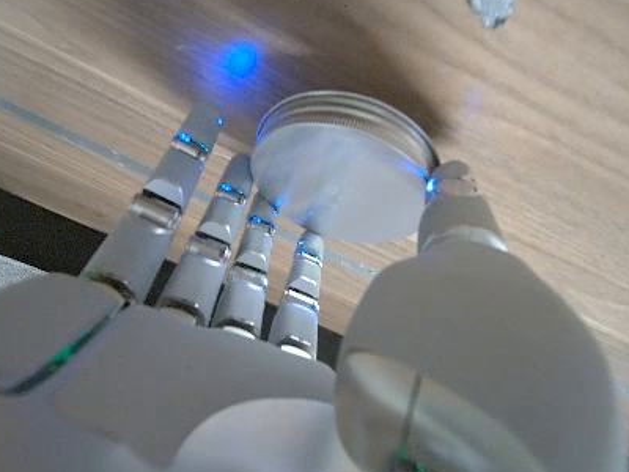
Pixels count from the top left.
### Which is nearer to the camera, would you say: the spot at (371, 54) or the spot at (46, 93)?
the spot at (371, 54)

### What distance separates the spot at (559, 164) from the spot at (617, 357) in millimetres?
234 mm

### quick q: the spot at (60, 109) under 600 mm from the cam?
yes

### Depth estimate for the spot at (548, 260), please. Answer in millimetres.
205 mm

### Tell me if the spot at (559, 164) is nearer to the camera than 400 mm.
yes

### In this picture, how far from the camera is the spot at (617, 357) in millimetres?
290 mm

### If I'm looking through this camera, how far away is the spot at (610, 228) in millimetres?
170 mm

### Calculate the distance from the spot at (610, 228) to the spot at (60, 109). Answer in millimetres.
324 mm

